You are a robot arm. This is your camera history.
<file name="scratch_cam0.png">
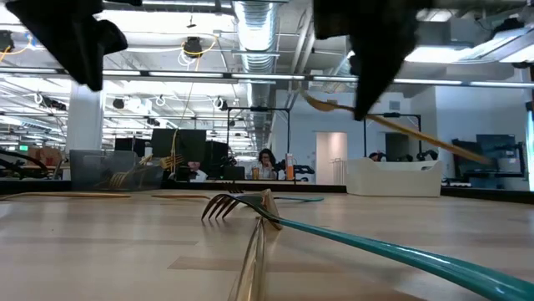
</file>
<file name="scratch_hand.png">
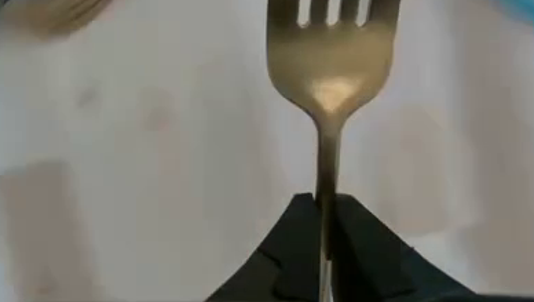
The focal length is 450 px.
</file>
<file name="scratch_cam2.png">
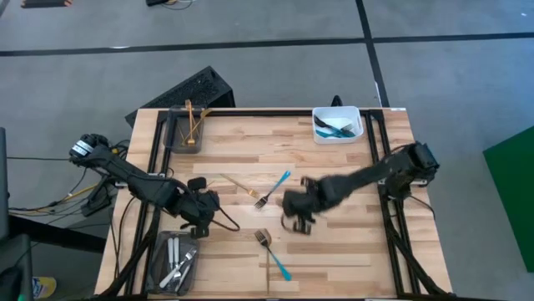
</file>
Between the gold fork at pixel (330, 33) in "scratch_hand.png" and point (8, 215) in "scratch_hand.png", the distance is eighteen centimetres.
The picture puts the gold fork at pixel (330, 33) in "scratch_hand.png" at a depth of ten centimetres.
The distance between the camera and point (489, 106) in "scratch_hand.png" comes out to twenty-one centimetres.
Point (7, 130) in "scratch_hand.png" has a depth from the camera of twenty-one centimetres.
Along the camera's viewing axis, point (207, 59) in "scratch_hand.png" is twenty-one centimetres out.
